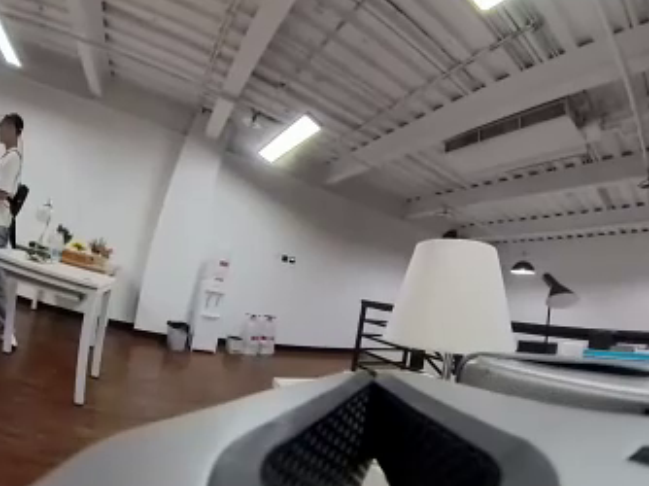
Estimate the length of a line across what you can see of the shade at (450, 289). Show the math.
Actual size ≈ 16.7 cm
Opposite edges: (450, 240), (450, 352)
Size in the image = 352 − 240 = 112 px
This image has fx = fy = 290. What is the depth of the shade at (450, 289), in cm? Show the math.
Distance from the camera = focal length × actual size / size in the image = 290 × 16.7 / 112 = 43.2 cm
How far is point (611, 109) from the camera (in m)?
2.005
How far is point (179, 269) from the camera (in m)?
3.009
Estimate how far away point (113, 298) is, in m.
2.653
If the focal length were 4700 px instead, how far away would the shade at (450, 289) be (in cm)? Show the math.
Distance from the camera = focal length × actual size / size in the image = 4700 × 16.7 / 112 = 700.8 cm
